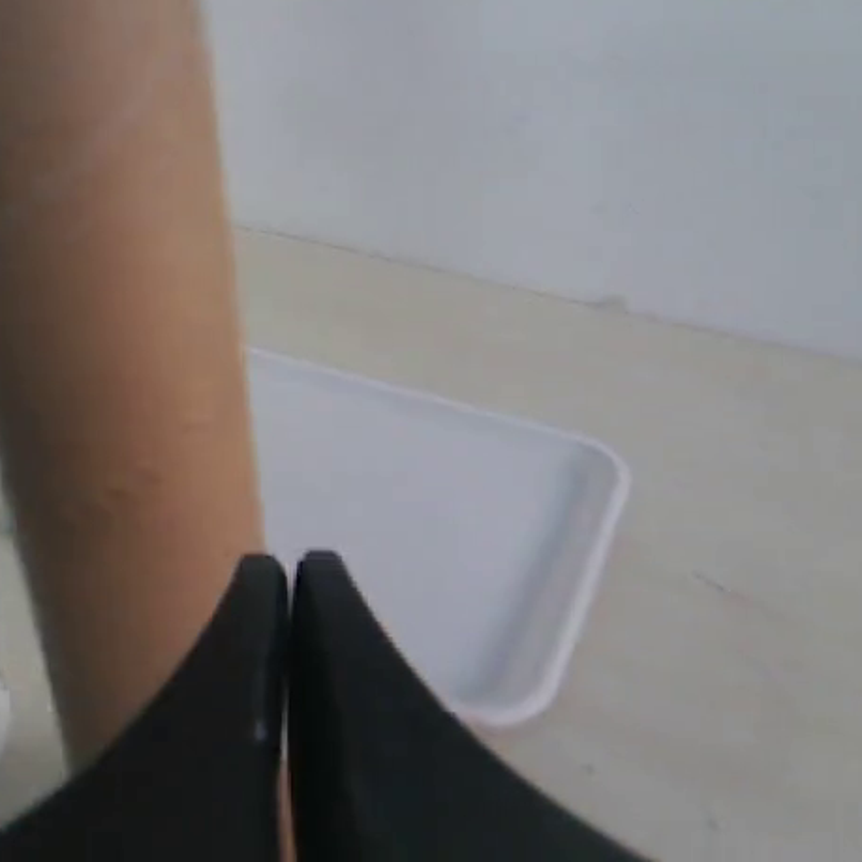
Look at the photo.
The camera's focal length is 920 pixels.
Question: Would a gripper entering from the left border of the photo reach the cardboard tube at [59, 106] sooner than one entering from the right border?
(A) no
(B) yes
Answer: (B) yes

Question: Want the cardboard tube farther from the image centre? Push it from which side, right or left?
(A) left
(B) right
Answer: (B) right

